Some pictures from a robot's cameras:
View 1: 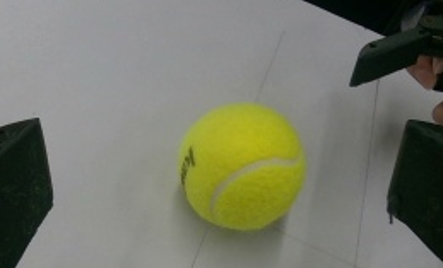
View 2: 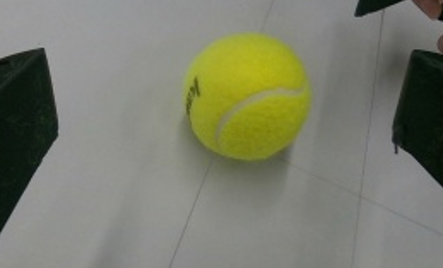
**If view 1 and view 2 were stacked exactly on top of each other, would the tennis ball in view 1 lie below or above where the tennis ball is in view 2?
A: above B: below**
B: below

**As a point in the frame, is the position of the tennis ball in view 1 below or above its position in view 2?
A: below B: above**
A: below

